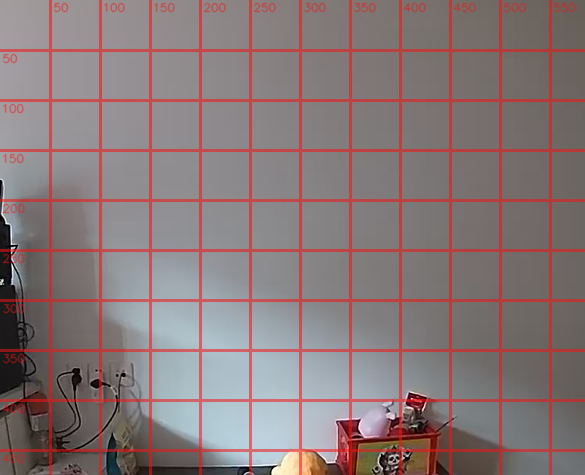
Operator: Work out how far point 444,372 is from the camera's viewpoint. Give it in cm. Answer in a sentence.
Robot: Point 444,372 sits 171 cm from the camera.
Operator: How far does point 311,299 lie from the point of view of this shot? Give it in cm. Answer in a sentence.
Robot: In this image, the depth of point 311,299 is roughly 169 cm.
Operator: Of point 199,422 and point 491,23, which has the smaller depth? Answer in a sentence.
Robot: Comparing how far point 199,422 and point 491,23 are from the camera, the nearer is point 199,422.
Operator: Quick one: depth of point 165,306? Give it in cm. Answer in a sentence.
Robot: The camera is separated from point 165,306 by 164 cm.
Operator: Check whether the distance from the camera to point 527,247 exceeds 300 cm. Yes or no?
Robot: No.
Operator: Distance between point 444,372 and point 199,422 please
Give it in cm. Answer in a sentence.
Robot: The distance separating point 444,372 and point 199,422 is roughly 92 cm.
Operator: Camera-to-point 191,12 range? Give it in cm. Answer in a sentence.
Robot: Seen from the camera, point 191,12 lies at a depth of 181 cm.
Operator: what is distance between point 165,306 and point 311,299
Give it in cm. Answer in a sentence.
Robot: Point 165,306 and point 311,299 sit about 51 cm from each other.
